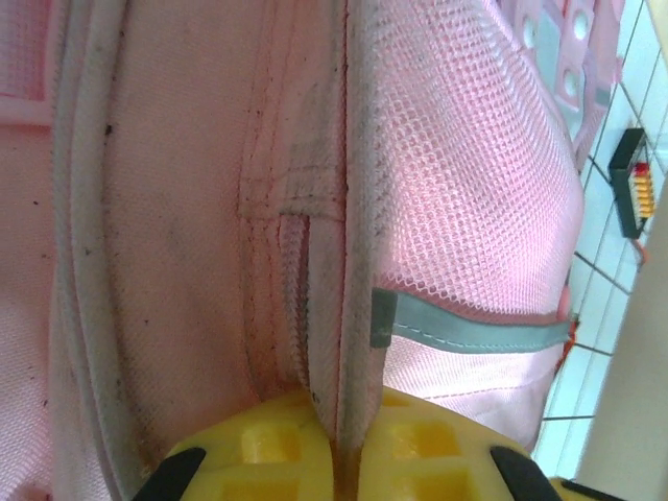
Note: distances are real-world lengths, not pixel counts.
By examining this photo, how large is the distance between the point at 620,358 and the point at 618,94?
0.44 metres

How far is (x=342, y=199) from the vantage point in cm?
6.9

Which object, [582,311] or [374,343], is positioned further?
[582,311]

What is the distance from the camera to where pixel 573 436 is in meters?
0.60

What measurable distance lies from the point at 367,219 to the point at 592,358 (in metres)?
0.66

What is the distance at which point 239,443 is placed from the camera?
0.07 m

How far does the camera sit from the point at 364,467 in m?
0.06

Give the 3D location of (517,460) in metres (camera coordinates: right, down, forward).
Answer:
(0.028, 0.031, 0.061)

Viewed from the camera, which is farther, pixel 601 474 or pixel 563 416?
pixel 601 474

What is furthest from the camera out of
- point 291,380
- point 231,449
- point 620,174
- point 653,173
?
point 653,173

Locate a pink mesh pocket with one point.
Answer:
[469,188]

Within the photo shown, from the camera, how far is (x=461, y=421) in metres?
0.07

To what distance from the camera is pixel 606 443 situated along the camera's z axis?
2.184 ft

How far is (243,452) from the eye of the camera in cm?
6.6

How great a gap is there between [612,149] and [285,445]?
56.0cm

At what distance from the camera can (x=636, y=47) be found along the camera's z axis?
474mm

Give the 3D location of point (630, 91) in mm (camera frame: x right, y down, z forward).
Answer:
(359, -194, 491)
